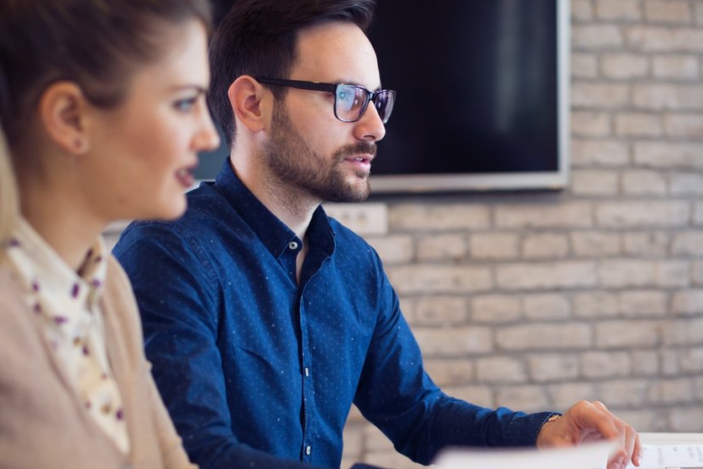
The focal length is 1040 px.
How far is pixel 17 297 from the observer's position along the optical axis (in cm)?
89

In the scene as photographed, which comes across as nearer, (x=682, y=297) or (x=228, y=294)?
(x=228, y=294)

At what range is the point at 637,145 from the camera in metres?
3.28

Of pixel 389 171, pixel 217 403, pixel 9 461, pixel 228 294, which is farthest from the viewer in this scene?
pixel 389 171

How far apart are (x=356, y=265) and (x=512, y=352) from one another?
1.51 metres

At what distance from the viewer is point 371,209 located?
3.16 metres

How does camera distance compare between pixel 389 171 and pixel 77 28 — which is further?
pixel 389 171

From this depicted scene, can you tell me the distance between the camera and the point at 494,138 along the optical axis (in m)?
3.18

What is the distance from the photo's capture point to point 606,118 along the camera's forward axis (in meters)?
3.27

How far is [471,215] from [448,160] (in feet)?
0.60

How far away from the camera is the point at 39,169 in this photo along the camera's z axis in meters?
0.96

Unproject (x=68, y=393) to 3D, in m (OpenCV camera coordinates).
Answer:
(-0.24, 0.13, 0.90)

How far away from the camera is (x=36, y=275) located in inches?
36.9

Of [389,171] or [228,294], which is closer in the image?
[228,294]

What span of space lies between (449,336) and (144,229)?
1.79 meters

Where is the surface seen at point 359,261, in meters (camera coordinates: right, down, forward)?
(0.01, 0.05, 1.79)

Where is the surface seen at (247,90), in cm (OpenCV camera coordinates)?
(-17, -24, 177)

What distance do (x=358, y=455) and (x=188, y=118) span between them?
2258 millimetres

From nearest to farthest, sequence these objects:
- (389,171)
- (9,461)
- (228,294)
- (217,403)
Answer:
(9,461) → (217,403) → (228,294) → (389,171)

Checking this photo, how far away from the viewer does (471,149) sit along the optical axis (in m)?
3.18

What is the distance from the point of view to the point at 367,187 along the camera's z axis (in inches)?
69.9

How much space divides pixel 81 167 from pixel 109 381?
20 cm

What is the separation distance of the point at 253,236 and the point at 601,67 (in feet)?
6.51
